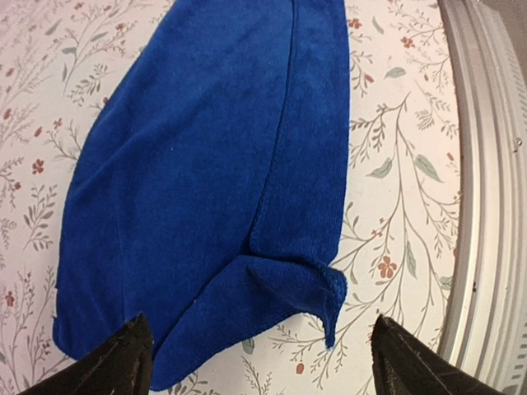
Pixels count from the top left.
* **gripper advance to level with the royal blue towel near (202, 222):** 4.1in
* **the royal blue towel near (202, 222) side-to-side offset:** left 1.7in
